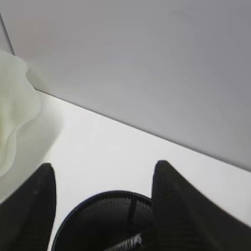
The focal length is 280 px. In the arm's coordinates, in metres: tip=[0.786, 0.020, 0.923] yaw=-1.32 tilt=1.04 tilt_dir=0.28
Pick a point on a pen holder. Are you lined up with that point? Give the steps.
Pen holder: at (107, 232)
Where the gripper would land if lowered vertically: (109, 229)
Gap right in the image: about -0.001 m
Gap up in the image: about -0.002 m
Image right, in the arm's axes = (cos(yaw), sin(yaw)) = (cos(-1.32), sin(-1.32)) = (0.248, -0.969)
Image up, in the arm's axes = (-sin(yaw), cos(yaw)) = (0.969, 0.248)
Move = gap right * image right + gap up * image up = -0.001 * (0.248, -0.969) + (-0.002) * (0.969, 0.248) = (-0.002, 0.000) m
New position = tip + move = (0.786, 0.020) + (-0.002, 0.000) = (0.784, 0.020) m
Distance to move = sqrt((-0.002)^2 + 0.000^2) = 0.002 m
Lined up (within 0.02 m)? 0.002 < 0.02, so yes
